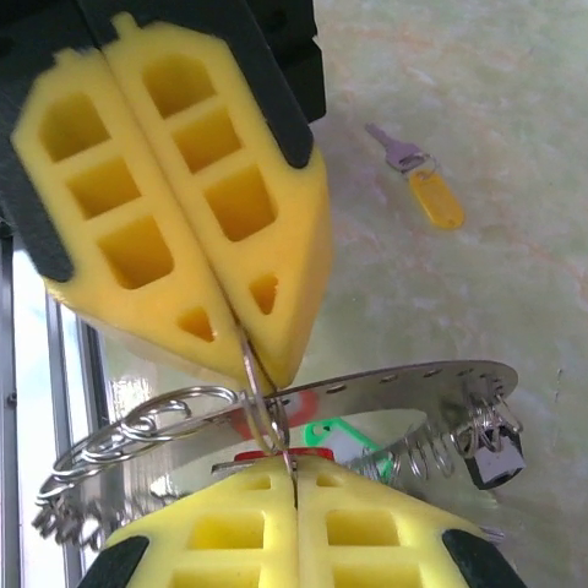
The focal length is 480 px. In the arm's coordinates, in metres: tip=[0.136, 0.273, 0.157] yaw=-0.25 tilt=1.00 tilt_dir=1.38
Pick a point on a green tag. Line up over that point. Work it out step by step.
Green tag: at (326, 435)
Spot straight below the gripper: (324, 546)
Gap right in the image ≈ 0.003 m
Gap up in the image ≈ 0.047 m
Image right, in the arm's axes = (cos(yaw), sin(yaw)) = (cos(-0.25), sin(-0.25)) = (0.969, -0.247)
Image up, in the arm's axes = (-sin(yaw), cos(yaw)) = (0.247, 0.969)
Move = gap right × image right + gap up × image up = 0.003 × (0.969, -0.247) + 0.047 × (0.247, 0.969) = (0.015, 0.045) m
New position = tip + move = (0.136, 0.273) + (0.015, 0.045) = (0.151, 0.318) m
Length of the move = √(0.015² + 0.045²) = 0.047 m
Lined up before the move (within 0.02 m)? 0.047 ≥ 0.02, so no
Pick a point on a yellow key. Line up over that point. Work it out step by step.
Yellow key: at (430, 196)
Spot straight below the gripper: (324, 546)
Gap right in the image ≈ 0.079 m
Gap up in the image ≈ 0.196 m
Image right, in the arm's axes = (cos(yaw), sin(yaw)) = (cos(-0.25), sin(-0.25)) = (0.969, -0.247)
Image up, in the arm's axes = (-sin(yaw), cos(yaw)) = (0.247, 0.969)
Move = gap right × image right + gap up × image up = 0.079 × (0.969, -0.247) + 0.196 × (0.247, 0.969) = (0.125, 0.170) m
New position = tip + move = (0.136, 0.273) + (0.125, 0.170) = (0.261, 0.443) m
Length of the move = √(0.125² + 0.170²) = 0.211 m
Lined up before the move (within 0.02 m)? 0.211 ≥ 0.02, so no
